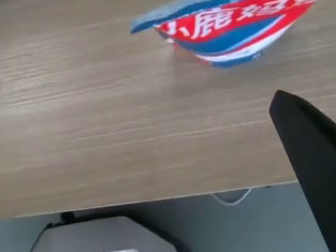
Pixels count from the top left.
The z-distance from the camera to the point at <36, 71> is 0.392 m.
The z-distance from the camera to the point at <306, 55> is 0.364 m.
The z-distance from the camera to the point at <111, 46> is 0.385 m.
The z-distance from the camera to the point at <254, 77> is 0.367 m.
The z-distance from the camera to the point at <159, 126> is 0.373 m.
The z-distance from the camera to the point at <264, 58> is 0.368 m.
